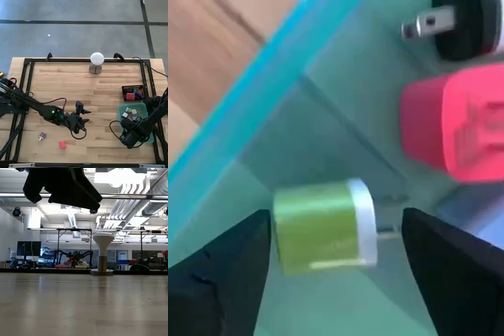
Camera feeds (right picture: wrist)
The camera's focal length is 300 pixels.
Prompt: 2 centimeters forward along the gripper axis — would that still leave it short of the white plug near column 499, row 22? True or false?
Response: False.

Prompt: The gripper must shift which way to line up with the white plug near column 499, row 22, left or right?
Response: right

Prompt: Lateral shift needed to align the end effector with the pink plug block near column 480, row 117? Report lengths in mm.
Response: 39 to the right

